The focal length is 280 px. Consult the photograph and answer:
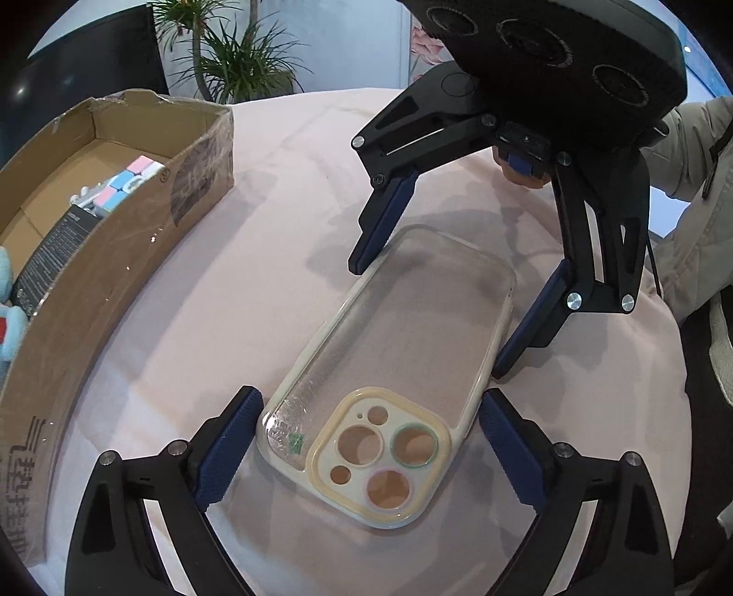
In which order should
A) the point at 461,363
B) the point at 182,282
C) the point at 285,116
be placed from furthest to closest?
the point at 285,116, the point at 182,282, the point at 461,363

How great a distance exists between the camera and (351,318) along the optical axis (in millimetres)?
139

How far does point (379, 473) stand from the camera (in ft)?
0.32

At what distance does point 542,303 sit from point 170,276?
0.22 m

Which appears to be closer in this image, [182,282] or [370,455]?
[370,455]

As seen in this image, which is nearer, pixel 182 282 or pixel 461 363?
pixel 461 363

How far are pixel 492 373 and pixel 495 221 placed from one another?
13.5 cm

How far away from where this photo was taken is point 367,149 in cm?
13.7

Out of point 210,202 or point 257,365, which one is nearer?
point 257,365

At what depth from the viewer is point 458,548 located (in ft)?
0.27

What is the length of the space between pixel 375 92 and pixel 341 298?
0.60 m

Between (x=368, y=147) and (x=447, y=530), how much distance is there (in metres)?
0.19

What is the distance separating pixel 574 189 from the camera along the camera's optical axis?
9.0cm

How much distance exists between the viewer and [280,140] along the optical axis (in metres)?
0.32

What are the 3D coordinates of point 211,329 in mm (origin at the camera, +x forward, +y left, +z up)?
(143, 86, -10)

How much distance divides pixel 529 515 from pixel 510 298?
0.12 meters

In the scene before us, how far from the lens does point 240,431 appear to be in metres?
0.09

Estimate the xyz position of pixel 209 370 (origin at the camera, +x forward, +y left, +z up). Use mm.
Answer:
(129, 81, -30)

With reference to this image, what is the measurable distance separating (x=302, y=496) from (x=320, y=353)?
0.06 metres

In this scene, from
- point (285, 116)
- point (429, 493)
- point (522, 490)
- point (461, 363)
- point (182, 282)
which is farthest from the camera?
point (285, 116)

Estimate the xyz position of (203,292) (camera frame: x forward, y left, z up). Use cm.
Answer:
(15.7, 10.1, 1.2)

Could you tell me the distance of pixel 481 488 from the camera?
9.6cm

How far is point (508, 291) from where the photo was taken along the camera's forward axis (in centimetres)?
15.1
